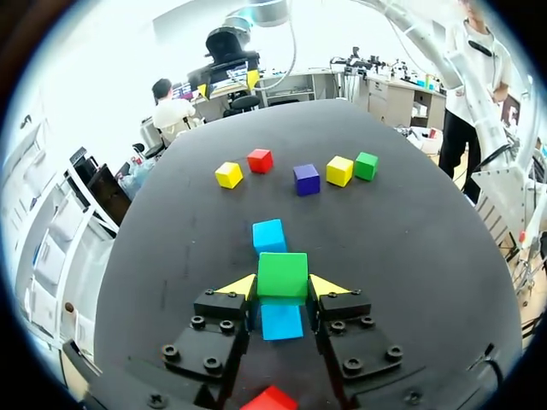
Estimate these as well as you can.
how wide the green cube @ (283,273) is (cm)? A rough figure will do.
3 centimetres
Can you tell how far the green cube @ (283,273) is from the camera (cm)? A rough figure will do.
11 centimetres
